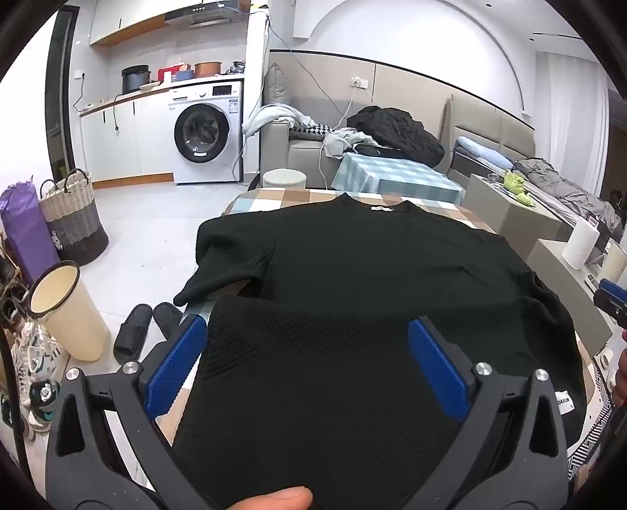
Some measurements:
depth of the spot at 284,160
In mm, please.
The camera is 2731 mm from the spot at 284,160.

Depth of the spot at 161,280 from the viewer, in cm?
Its depth is about 122.6 cm.

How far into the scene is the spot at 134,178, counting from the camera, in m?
Somewhere near 2.623 m.

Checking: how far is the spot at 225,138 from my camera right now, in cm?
The camera is 249.8 cm from the spot at 225,138.

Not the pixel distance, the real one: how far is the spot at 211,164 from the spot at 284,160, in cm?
Best guess: 87.9 cm.

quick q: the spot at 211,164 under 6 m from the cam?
yes

